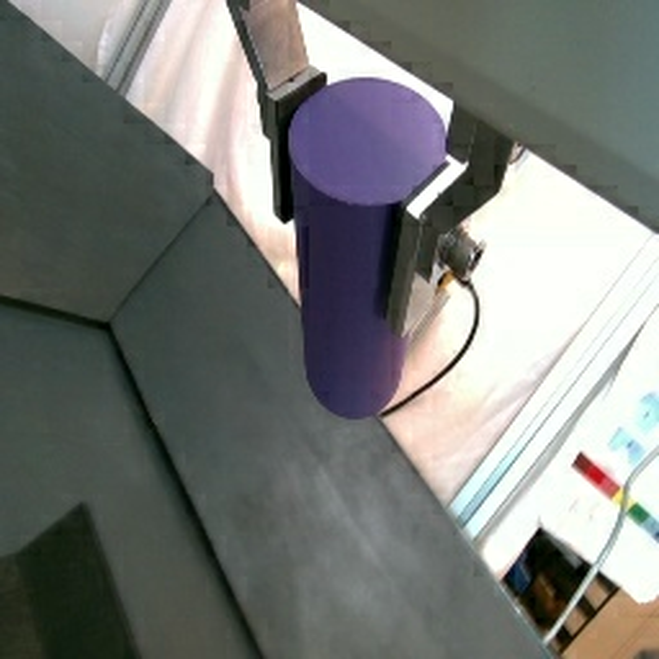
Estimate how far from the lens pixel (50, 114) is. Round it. 40cm.
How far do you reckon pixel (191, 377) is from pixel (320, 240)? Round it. 34cm.
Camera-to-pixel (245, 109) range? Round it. 71cm.
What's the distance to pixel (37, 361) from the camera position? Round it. 36cm.
